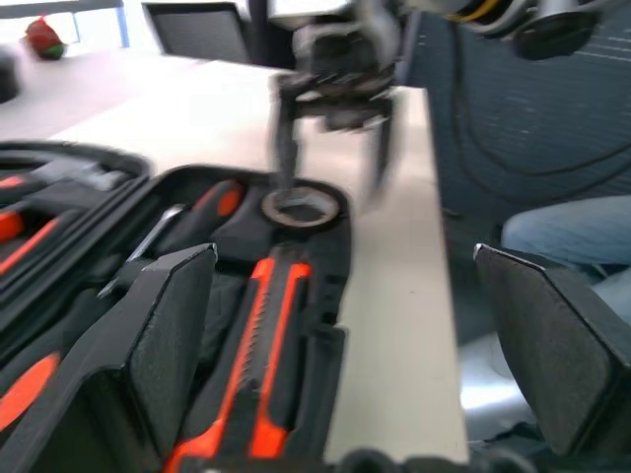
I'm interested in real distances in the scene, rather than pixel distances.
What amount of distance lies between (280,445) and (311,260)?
0.342 feet

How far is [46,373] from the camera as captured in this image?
5.89 inches

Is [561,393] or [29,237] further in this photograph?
[29,237]

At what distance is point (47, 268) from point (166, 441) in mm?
162

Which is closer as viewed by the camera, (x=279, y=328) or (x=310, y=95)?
(x=279, y=328)

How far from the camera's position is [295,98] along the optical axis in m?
0.242

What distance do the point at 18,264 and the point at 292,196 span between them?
16.2cm

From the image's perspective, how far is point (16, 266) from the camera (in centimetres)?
19.1

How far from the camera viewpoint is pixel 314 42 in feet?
0.723

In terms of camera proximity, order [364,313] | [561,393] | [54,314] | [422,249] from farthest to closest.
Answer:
[422,249], [364,313], [54,314], [561,393]

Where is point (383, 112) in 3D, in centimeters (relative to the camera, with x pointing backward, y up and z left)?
(-24.3, 7.9, -4.3)

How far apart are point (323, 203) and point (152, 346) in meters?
0.216

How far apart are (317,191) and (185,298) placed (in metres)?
0.207

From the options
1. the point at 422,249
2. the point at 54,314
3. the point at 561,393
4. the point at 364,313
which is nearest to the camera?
the point at 561,393

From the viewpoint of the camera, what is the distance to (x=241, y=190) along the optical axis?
0.936 feet

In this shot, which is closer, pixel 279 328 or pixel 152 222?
pixel 279 328

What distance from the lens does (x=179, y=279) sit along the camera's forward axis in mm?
79

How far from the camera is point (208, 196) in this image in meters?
0.264

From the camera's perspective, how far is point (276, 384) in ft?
0.511

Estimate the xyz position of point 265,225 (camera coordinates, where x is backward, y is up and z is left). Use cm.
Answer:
(-24.9, 0.9, 3.1)

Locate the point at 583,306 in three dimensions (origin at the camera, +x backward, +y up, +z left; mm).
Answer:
(-67, -12, -47)

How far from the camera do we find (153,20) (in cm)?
102.0

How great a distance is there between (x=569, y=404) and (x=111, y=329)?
79 millimetres
